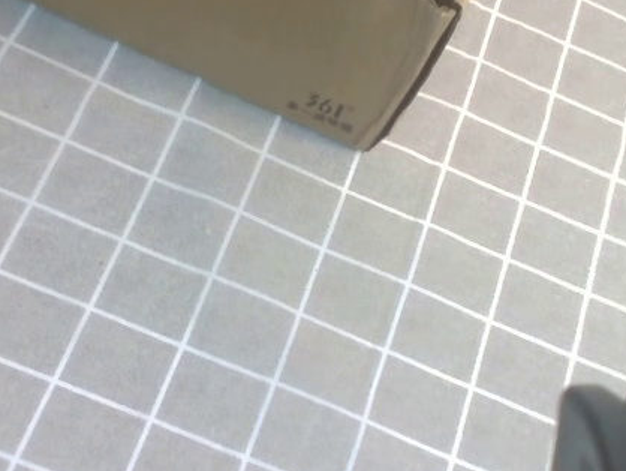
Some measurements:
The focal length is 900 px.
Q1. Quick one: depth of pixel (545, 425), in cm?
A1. 46.1 centimetres

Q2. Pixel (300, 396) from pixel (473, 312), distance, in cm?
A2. 10.7 centimetres

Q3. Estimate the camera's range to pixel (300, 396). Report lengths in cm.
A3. 43.3 centimetres

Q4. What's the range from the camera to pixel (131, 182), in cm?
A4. 45.8 centimetres

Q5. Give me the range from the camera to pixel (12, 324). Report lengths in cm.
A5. 41.4 centimetres

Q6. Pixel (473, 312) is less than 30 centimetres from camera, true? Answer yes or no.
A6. No

